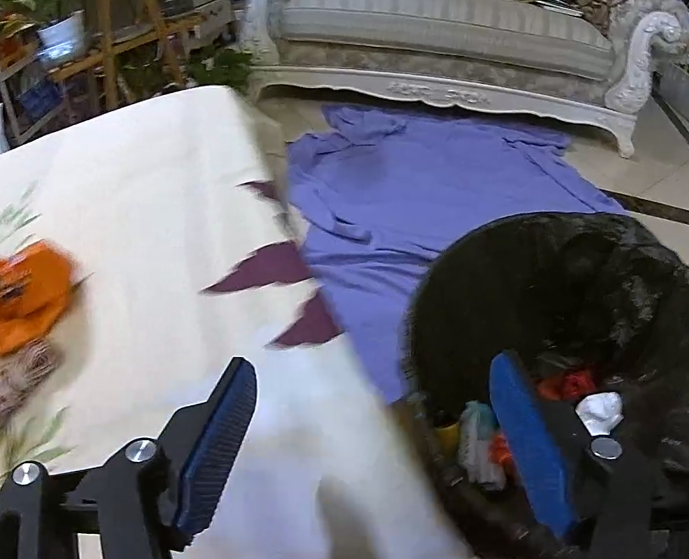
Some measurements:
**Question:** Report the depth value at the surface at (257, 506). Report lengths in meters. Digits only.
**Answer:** 0.125

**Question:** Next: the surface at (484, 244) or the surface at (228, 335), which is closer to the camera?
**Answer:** surface at (228, 335)

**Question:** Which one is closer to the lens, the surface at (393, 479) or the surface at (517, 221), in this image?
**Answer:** surface at (393, 479)

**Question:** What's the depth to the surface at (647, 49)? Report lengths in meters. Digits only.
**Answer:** 1.098

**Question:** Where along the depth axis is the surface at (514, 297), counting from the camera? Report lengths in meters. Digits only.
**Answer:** 0.344

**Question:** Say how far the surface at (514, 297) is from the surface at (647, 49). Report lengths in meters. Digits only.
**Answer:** 1.474

